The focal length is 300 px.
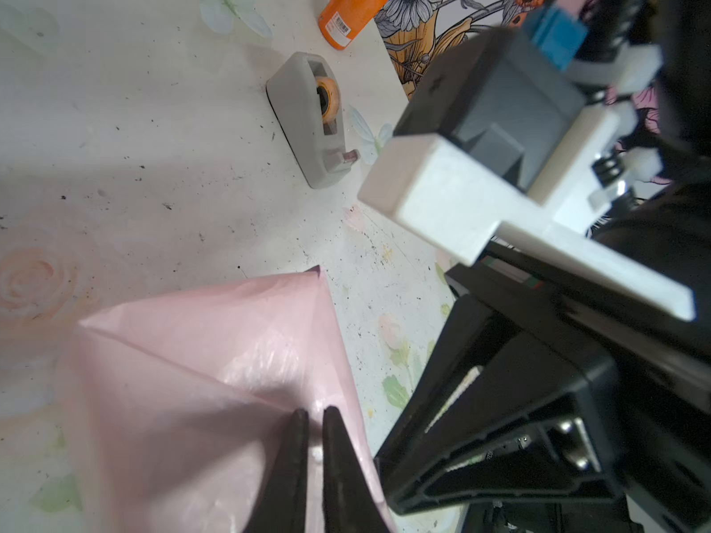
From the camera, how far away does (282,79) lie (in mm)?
287

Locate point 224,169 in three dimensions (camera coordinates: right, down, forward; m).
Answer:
(-0.114, -0.079, 0.243)

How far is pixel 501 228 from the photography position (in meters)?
0.08

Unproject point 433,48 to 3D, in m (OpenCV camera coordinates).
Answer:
(0.142, -0.384, 0.575)

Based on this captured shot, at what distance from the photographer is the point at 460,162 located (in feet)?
0.23

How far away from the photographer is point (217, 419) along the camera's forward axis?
0.08m

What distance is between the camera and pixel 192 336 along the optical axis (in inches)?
3.14

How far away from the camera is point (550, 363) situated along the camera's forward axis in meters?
0.10

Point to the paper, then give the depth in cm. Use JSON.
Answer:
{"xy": [201, 369], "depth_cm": 7.9}

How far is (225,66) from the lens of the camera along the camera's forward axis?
0.27 metres

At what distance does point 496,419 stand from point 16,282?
22.9 cm

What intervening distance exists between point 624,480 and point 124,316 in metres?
0.16

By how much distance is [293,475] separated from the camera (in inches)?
2.66

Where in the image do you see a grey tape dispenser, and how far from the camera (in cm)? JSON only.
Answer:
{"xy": [312, 125], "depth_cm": 28.8}

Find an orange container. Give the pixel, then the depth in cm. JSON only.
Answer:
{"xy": [346, 18], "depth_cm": 38.5}

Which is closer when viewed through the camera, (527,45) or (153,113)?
(527,45)

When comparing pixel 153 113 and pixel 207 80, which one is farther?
pixel 207 80

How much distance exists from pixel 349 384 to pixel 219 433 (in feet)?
0.16

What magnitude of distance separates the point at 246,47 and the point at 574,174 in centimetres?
33.7

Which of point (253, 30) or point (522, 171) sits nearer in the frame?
point (522, 171)
